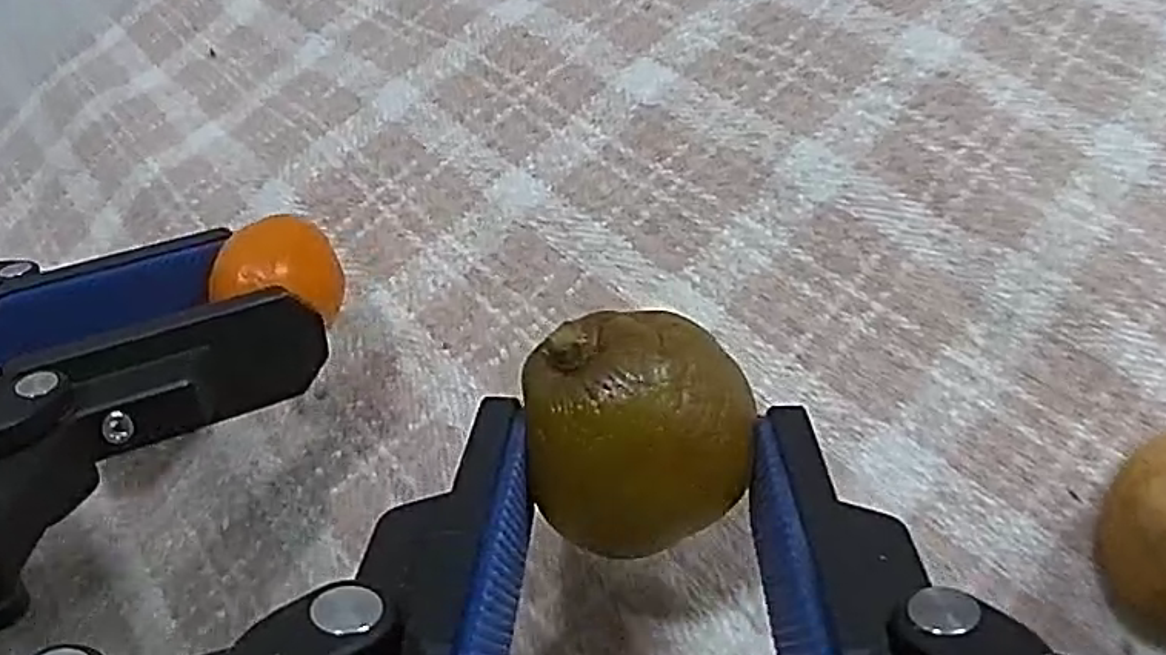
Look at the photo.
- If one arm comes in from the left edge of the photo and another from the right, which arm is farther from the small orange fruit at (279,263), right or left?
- right
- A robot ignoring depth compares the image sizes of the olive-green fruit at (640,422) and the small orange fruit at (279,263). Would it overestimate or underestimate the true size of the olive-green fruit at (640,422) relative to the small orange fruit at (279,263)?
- overestimate
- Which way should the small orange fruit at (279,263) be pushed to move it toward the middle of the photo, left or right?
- right
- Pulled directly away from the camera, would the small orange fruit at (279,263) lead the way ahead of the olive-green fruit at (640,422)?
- yes
